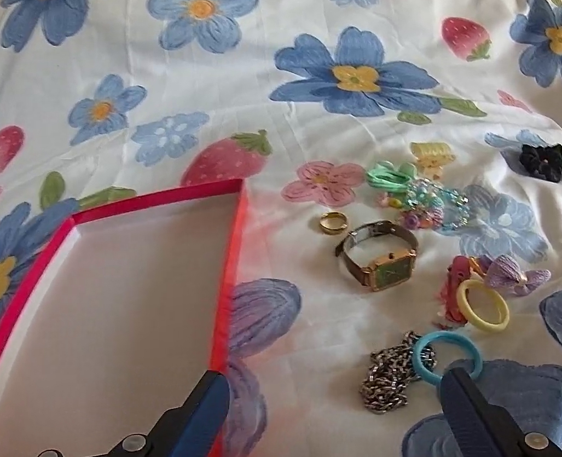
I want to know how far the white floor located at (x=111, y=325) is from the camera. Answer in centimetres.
22.7
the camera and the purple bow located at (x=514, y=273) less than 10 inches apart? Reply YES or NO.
YES
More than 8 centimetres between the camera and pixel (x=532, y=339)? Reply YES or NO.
YES
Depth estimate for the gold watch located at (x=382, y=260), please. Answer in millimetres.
212
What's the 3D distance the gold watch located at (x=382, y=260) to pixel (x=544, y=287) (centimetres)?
12.5
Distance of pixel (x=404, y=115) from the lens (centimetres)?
43.9
